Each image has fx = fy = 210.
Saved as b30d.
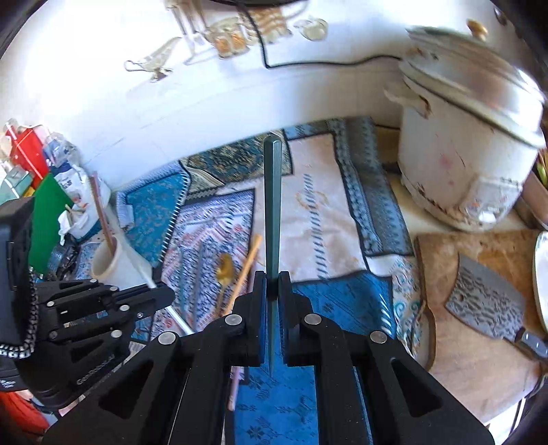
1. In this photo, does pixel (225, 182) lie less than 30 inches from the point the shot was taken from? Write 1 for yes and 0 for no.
1
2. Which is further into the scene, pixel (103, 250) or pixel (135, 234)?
Pixel (135, 234)
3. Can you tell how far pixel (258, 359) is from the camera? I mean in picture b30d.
2.6 inches
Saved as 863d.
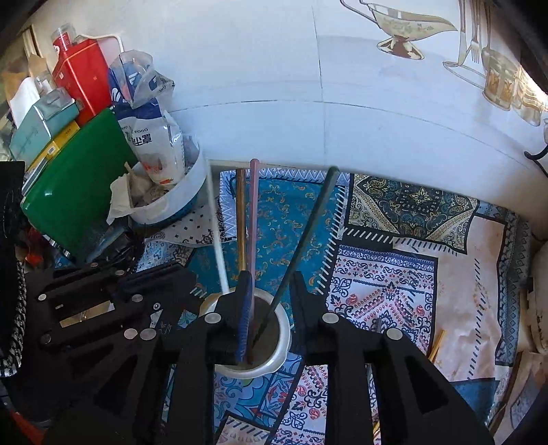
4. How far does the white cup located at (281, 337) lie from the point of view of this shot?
6.6 inches
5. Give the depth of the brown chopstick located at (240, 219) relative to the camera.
6.7 inches
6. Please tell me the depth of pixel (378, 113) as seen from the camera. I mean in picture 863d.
8.6 inches
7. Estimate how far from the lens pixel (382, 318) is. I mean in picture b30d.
7.8 inches
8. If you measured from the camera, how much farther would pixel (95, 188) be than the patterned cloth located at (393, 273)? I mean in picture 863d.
2.4 inches
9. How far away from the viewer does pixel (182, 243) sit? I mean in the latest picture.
13.5 inches
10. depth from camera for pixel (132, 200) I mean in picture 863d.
13.8 inches
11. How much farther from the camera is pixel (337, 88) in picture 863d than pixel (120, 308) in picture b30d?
4.0 inches
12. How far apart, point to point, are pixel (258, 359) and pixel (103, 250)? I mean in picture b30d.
15.0 inches
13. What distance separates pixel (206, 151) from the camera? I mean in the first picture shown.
16.9 inches
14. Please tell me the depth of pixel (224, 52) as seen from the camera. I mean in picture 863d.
8.5 inches
